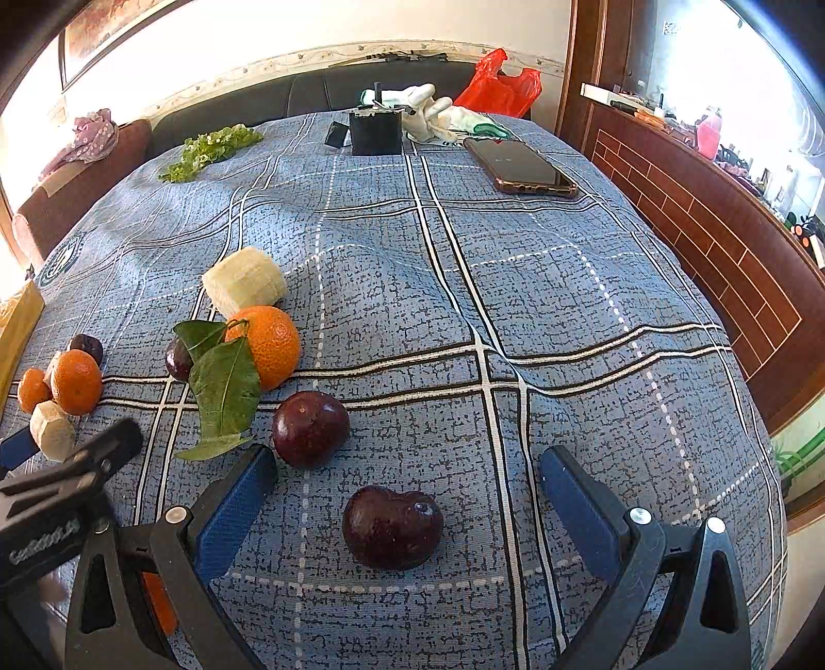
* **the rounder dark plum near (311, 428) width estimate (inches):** 1.0
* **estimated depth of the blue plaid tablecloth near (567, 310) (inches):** 5.7
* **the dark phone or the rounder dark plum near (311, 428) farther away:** dark phone
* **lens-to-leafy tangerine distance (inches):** 4.4
